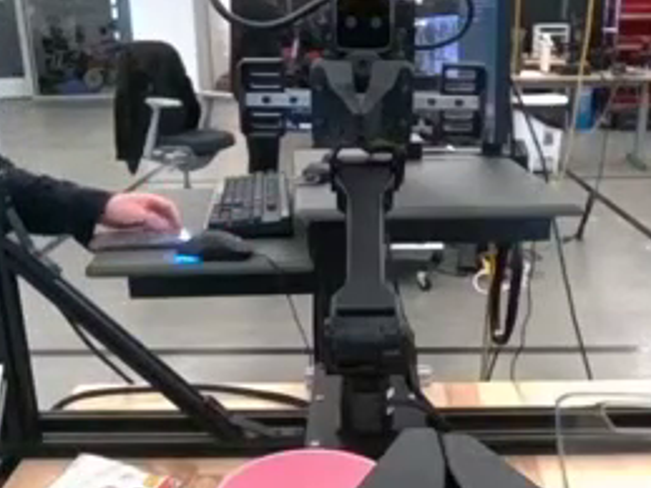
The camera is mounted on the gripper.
Question: Is point (x=476, y=272) out past 20 feet from the camera?
Answer: no

Question: Which is nearer in depth, point (x=129, y=94) or point (x=222, y=215)? Tell me briefly.
Answer: point (x=222, y=215)

Question: Range to point (x=534, y=371) in feet? Tell me briefly.
Answer: Around 9.5 feet.

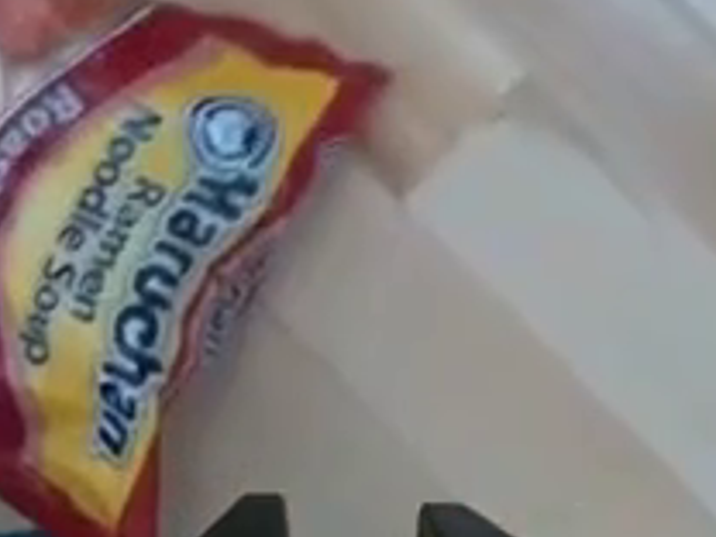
Question: Is point (x=648, y=421) out past 0.6 feet from the camera?
Answer: yes

Question: Range to point (x=445, y=425) in feet? Tell me briefly.
Answer: Around 0.9 feet.

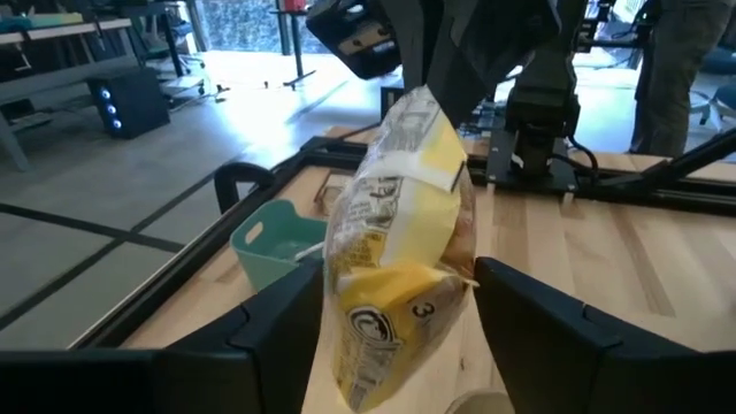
Question: Is point (x=21, y=235) out past 10 feet from the camera?
Answer: no

Question: Range to point (x=170, y=140) in feet? Tell me briefly.
Answer: Around 10.0 feet.

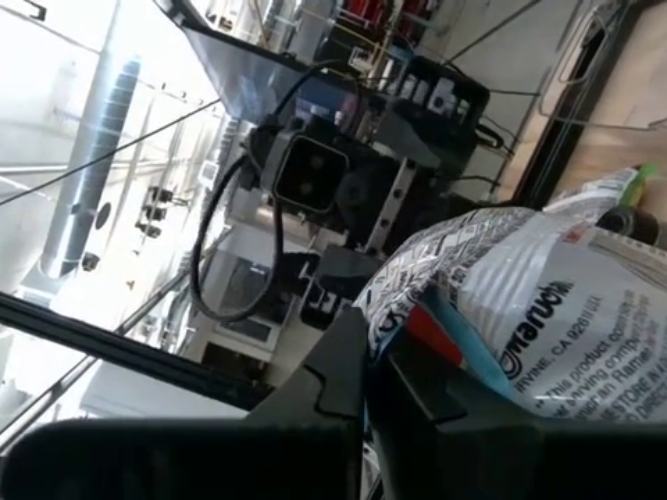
Question: Is point (x=196, y=186) out past 10 feet from the camera?
Answer: yes

Question: Range to point (x=288, y=25) in feet? Tell me briefly.
Answer: Around 16.1 feet.

